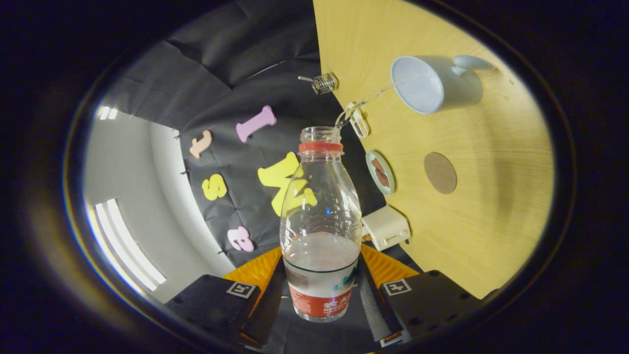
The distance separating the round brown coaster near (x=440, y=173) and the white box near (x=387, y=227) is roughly 339 mm.
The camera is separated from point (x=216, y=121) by 913 mm.
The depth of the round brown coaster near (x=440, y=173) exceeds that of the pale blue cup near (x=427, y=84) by 103 mm.
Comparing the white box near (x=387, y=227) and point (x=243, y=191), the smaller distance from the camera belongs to the white box near (x=387, y=227).
